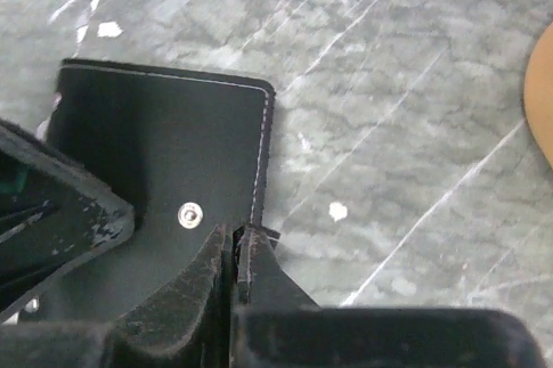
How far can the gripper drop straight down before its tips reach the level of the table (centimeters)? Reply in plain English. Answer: I'd estimate 4.2cm.
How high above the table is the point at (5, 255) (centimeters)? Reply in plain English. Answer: Its height is 5.8cm.
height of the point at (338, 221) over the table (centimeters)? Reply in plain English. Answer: It's 0.0cm up.
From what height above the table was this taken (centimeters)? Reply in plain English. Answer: The camera is at 19.2cm.
